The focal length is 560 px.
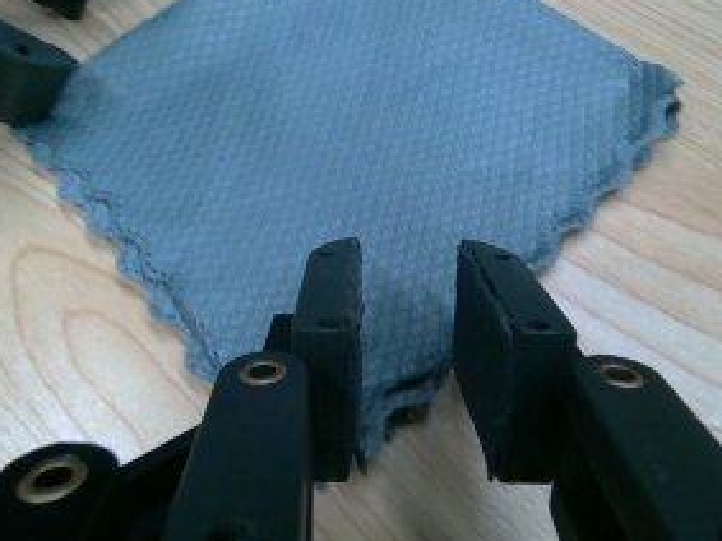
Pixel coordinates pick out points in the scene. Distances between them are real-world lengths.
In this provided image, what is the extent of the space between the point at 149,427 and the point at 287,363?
5.3cm

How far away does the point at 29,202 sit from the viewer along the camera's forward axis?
13.1 cm

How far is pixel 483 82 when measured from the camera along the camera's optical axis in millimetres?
142

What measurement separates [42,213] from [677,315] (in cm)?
14.3

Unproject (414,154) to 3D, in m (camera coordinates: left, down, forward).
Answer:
(-0.013, -0.028, 0.134)

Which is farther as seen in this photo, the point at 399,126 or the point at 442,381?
the point at 399,126

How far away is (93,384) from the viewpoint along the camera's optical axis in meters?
0.110

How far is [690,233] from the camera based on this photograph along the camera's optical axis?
0.123 meters

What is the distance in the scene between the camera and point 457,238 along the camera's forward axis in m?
0.115

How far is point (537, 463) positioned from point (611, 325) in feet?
0.170

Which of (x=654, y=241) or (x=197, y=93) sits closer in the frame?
(x=654, y=241)

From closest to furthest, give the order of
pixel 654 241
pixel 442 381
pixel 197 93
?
pixel 442 381 < pixel 654 241 < pixel 197 93

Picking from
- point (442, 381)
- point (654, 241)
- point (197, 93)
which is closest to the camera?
point (442, 381)

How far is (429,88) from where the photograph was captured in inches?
5.66

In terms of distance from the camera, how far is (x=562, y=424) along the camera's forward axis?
7.1 centimetres

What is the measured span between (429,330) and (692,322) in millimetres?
57

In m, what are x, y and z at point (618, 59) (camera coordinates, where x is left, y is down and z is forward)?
(-0.066, -0.054, 0.141)

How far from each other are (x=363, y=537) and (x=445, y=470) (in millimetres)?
19

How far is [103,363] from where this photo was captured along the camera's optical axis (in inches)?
4.41

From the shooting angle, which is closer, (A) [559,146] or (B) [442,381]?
(B) [442,381]

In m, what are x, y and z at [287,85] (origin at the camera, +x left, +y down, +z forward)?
(0.019, -0.049, 0.146)

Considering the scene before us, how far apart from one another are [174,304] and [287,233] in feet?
0.092

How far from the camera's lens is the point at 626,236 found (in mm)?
123
